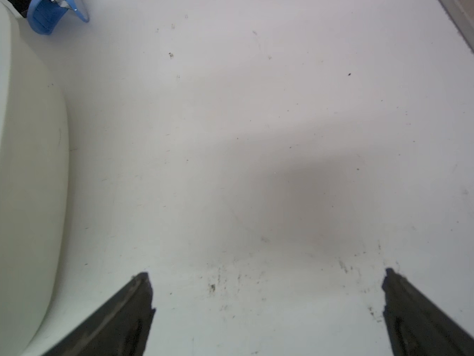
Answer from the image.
**How far to go forward till I'm level with the storage box near <22, 160>? A rough figure will do.**
The storage box near <22, 160> is 6 centimetres ahead.

**Left or right: where is the storage box near <22, 160> relative to the jaws?**
My answer: left.

**How far up or down in the gripper frame must the TCP shift to be aligned with the storage box near <22, 160>? A rough figure will do.**
A correction of 2 centimetres up.

